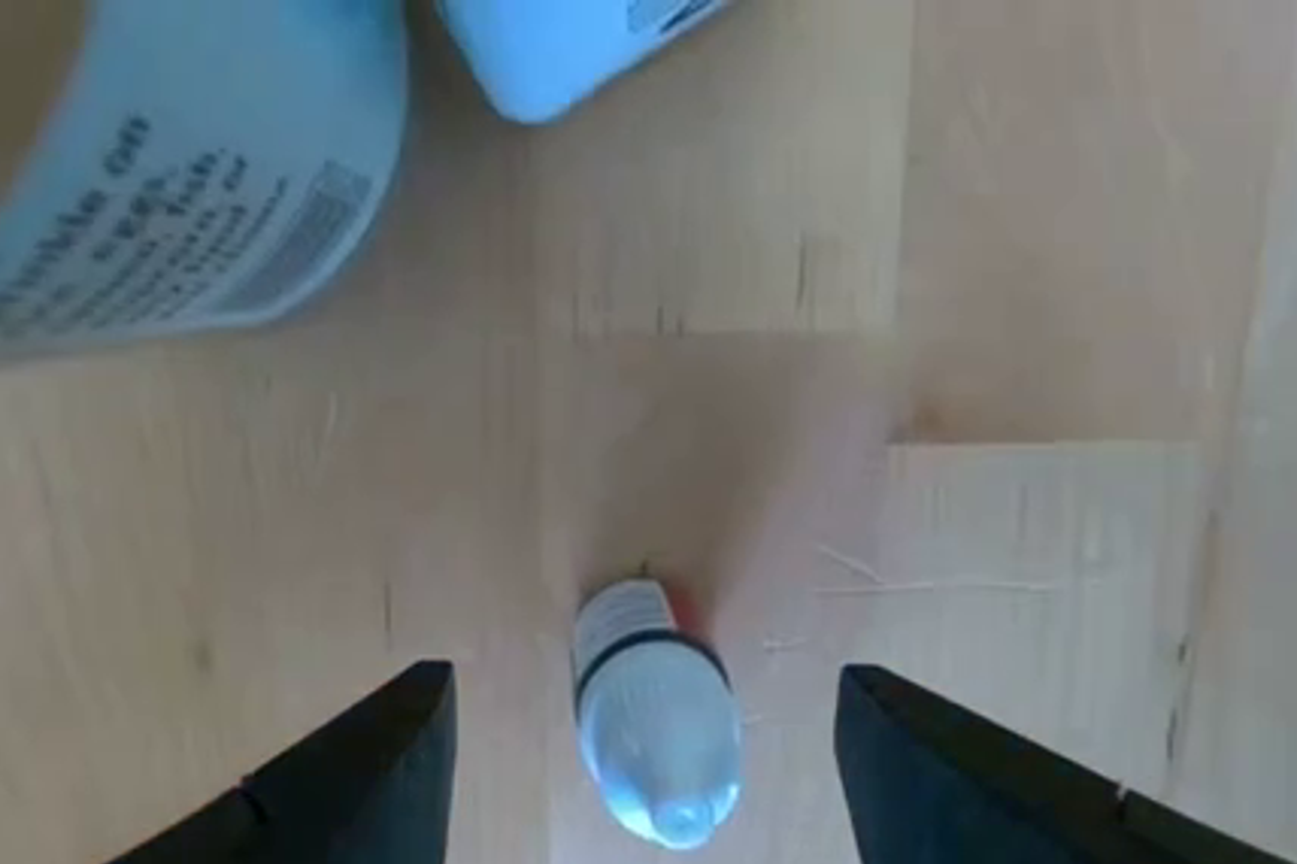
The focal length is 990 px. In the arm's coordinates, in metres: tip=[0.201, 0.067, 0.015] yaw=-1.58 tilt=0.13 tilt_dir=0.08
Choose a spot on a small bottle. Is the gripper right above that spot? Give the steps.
Small bottle: at (656, 713)
Where the gripper would land: (661, 708)
Offset right in the picture ≈ -0.001 m
Offset up in the picture ≈ 0.001 m
Picture right, in the arm's axes = (cos(yaw), sin(yaw)) = (cos(-1.58), sin(-1.58)) = (-0.009, -1.000)
Picture up, in the arm's axes = (-sin(yaw), cos(yaw)) = (1.000, -0.009)
Move = offset right * picture right + offset up * picture up = -0.001 * (-0.009, -1.000) + 0.001 * (1.000, -0.009) = (0.001, 0.001) m
Goal = tip + move = (0.201, 0.067) + (0.001, 0.001) = (0.202, 0.068) m
Distance to move = sqrt(0.001^2 + 0.001^2) = 0.001 m
Lined up (within 0.02 m)? 0.001 < 0.02, so yes
